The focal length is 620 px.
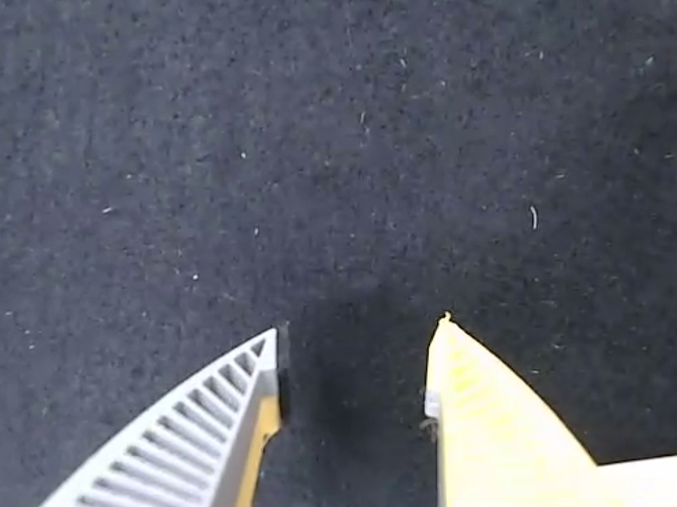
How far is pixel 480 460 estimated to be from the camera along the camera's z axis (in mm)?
90

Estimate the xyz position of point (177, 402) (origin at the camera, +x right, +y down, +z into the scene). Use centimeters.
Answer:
(-2.8, 2.6, 10.7)

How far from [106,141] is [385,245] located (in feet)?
0.234

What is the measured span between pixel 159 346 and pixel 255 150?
0.168 ft

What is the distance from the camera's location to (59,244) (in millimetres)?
149

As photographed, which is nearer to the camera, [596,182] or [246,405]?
[246,405]

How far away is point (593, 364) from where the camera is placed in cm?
14.1

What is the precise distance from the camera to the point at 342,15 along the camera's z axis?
0.491 ft

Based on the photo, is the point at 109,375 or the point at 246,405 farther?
the point at 109,375

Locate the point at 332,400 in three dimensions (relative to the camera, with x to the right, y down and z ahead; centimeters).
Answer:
(-0.1, 3.4, 14.3)

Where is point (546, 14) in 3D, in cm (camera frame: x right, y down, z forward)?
(4.9, -5.6, 14.7)

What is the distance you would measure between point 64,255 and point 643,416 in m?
0.138

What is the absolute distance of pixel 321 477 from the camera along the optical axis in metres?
0.142

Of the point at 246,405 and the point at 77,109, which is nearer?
the point at 246,405

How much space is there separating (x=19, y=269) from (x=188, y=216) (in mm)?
42

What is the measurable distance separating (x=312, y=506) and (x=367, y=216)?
67 mm

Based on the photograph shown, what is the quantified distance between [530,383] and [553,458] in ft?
0.180

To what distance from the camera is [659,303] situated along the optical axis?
5.57 inches

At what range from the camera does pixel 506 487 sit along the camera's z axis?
84mm

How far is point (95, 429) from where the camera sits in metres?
0.145

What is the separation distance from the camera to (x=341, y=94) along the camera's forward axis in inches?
5.83
